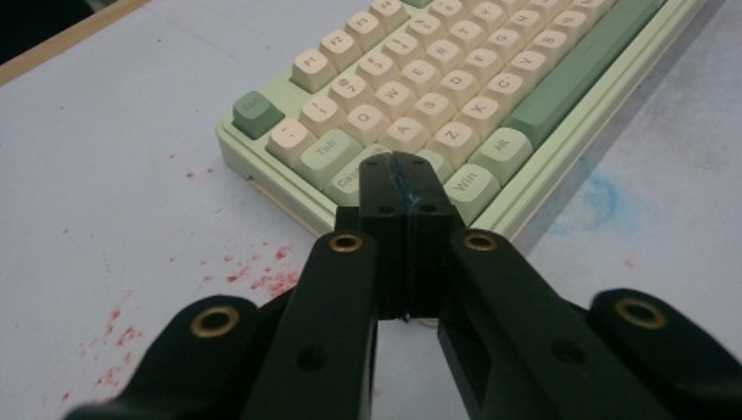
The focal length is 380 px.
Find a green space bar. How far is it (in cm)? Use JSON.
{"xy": [545, 107], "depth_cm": 16.0}
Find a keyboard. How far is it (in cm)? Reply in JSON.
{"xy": [483, 86], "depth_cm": 17.7}
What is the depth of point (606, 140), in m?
0.179
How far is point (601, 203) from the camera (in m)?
0.162
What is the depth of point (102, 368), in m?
0.157
